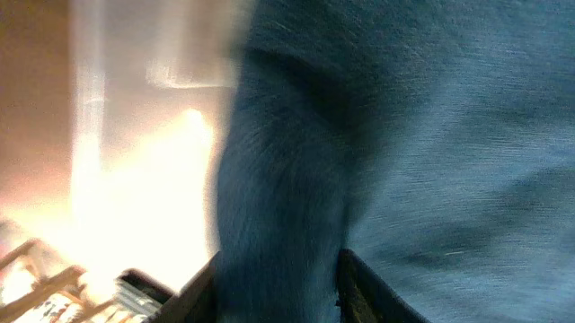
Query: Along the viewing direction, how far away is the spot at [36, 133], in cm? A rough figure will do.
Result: 40 centimeters
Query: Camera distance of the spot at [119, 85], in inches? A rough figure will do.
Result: 12 inches
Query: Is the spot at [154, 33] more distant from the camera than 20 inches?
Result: No
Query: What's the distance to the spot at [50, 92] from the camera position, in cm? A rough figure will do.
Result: 36 centimeters
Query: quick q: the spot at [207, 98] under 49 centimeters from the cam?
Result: Yes
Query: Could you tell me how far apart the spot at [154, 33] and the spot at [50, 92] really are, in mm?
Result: 189 millimeters
